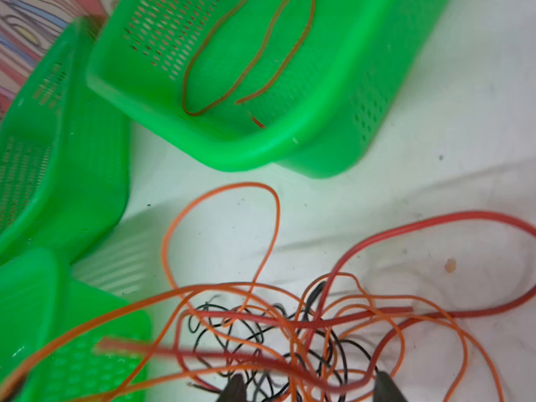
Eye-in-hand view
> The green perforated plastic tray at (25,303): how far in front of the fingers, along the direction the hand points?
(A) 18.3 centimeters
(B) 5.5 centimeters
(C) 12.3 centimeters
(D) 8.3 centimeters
(A) 18.3 centimeters
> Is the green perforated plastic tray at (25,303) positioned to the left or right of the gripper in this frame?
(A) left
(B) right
(A) left
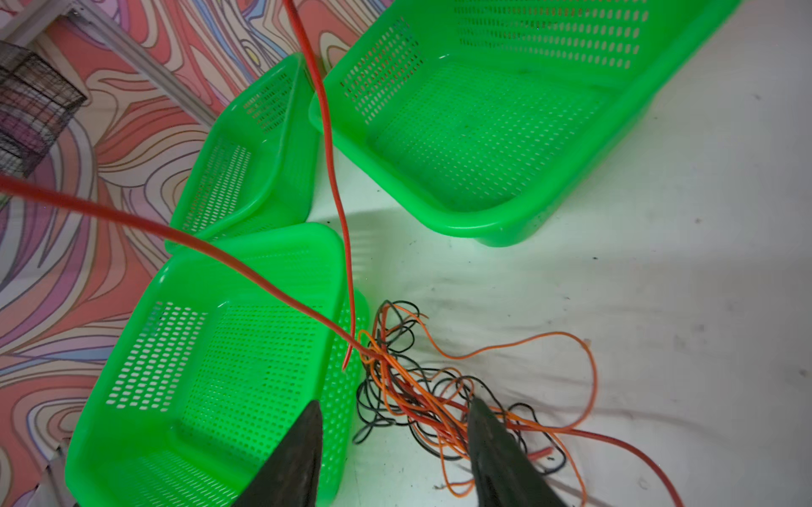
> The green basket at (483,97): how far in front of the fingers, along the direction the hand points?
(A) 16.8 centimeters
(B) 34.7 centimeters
(B) 34.7 centimeters
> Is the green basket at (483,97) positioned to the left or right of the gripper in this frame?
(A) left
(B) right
(B) right
